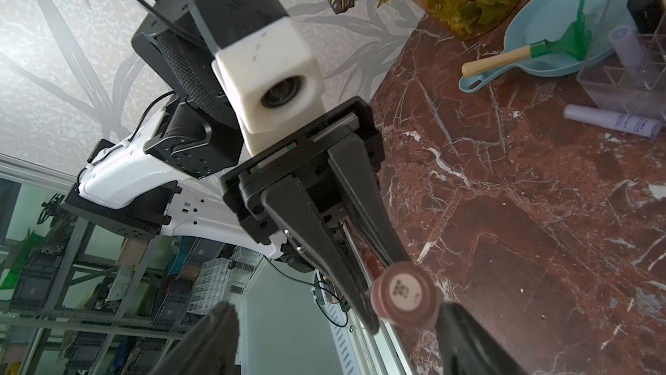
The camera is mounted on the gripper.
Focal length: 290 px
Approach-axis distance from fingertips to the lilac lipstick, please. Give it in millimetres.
About 222 millimeters

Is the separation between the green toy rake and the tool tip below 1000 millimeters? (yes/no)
Yes

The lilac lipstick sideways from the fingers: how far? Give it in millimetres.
Right by 290 millimeters

